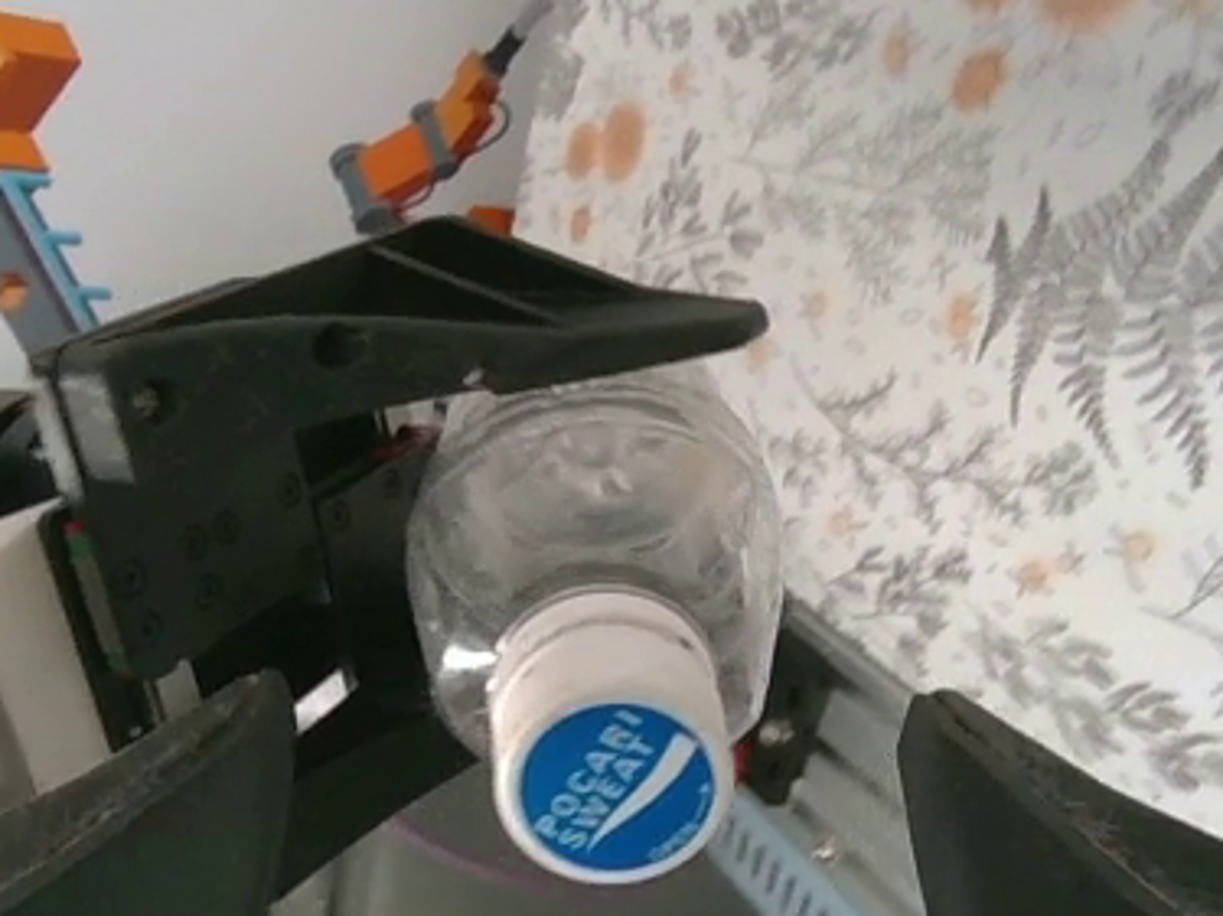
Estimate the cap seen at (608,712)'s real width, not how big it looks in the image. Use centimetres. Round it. 3 centimetres.
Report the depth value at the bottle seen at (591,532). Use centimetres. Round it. 19 centimetres.
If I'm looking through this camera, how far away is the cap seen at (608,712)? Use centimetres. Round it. 15 centimetres.
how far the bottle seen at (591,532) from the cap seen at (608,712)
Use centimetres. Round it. 4 centimetres.
